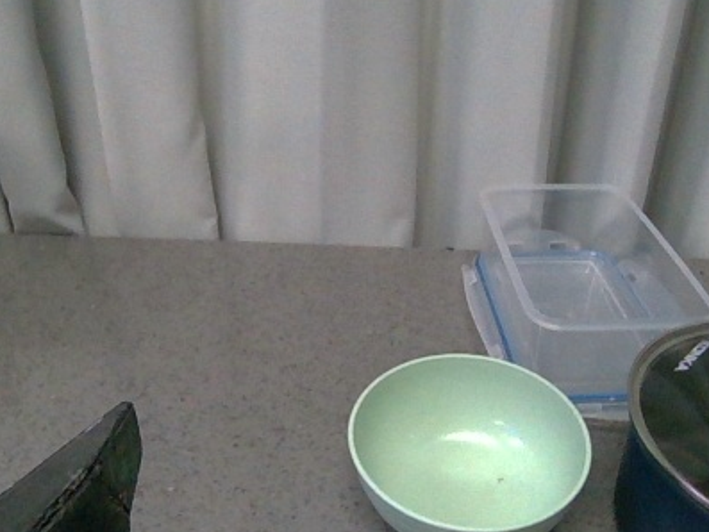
Operator: Check whether the camera can see a green bowl. Yes or no?
Robot: Yes
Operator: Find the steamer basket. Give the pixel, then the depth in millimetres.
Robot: I can't spot any steamer basket.
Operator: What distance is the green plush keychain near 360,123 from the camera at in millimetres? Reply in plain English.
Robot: This photo doesn't show any green plush keychain.
Operator: So is pixel 433,529 further from the camera than 200 mm, would you say? Yes or no?
Robot: Yes
Operator: i need the depth for pixel 65,104
Use millimetres. Reply in plain English.
Robot: 643 mm from the camera.
